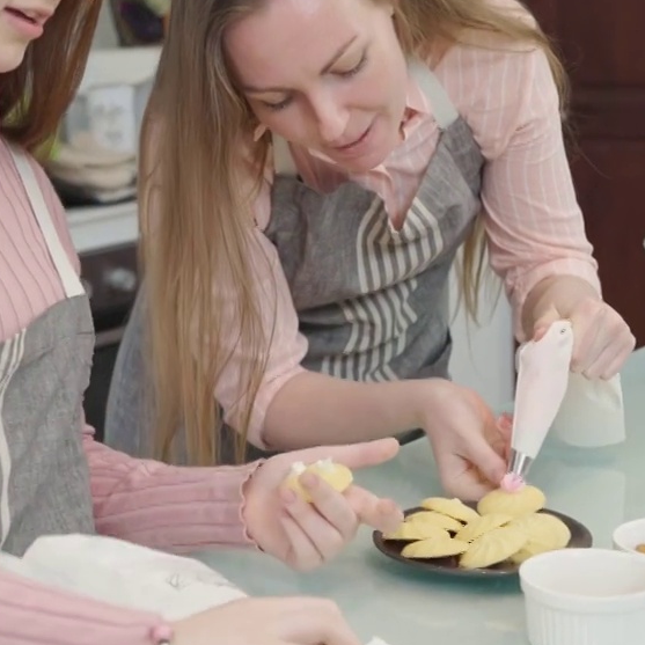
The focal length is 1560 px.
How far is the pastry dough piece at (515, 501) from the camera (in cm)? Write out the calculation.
Edges: (476, 507), (545, 499)
Real size ≈ 5.7 cm
Size in the image = sqrt((545 - 476)^2 + (507 - 499)^2) = 69 px
Depth = focal length * real size / size in the image = 1560 * 5.7 / 69 = 128.9 cm
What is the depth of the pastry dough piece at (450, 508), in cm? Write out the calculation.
Edges: (425, 499), (478, 518)
Real size ≈ 4.6 cm
Size in the image = sqrt((478 - 425)^2 + (518 - 499)^2) = 56 px
Depth = focal length * real size / size in the image = 1560 * 4.6 / 56 = 128.1 cm
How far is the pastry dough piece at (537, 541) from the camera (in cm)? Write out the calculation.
Edges: (511, 557), (571, 535)
Real size ≈ 4.9 cm
Size in the image = sqrt((571 - 511)^2 + (557 - 535)^2) = 64 px
Depth = focal length * real size / size in the image = 1560 * 4.9 / 64 = 119.4 cm
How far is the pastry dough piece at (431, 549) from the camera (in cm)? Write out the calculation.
Edges: (401, 552), (469, 543)
Real size ≈ 5.3 cm
Size in the image = sqrt((469 - 401)^2 + (552 - 543)^2) = 69 px
Depth = focal length * real size / size in the image = 1560 * 5.3 / 69 = 119.8 cm
